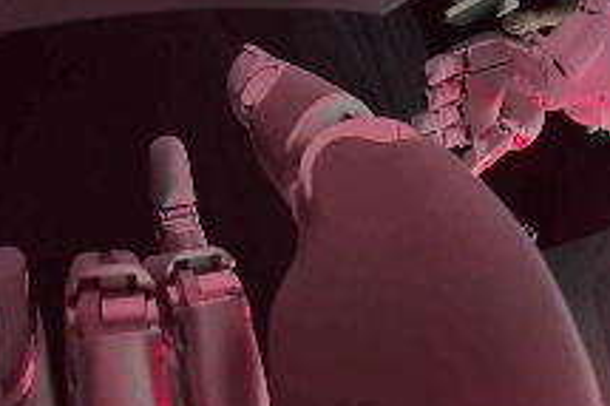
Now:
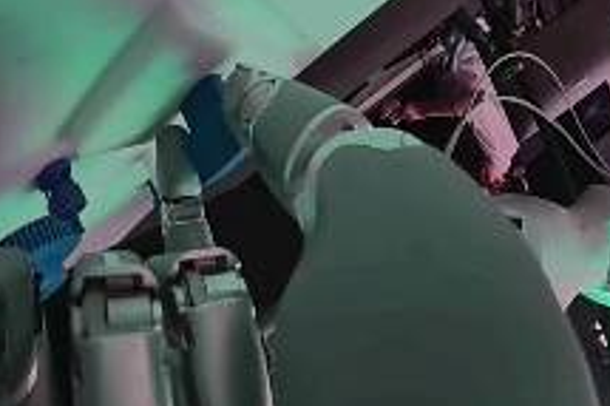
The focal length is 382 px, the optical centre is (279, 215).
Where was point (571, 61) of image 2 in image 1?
out of view
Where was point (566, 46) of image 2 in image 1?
out of view
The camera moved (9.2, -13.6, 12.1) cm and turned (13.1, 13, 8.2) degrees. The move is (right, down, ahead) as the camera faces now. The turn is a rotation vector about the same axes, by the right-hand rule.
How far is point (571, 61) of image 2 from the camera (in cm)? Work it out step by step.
Same point in image 1: out of view, so can't triangulate
Depth ≈ 104.1 cm
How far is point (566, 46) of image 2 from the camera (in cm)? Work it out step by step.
Same point in image 1: out of view, so can't triangulate
Depth ≈ 104.1 cm
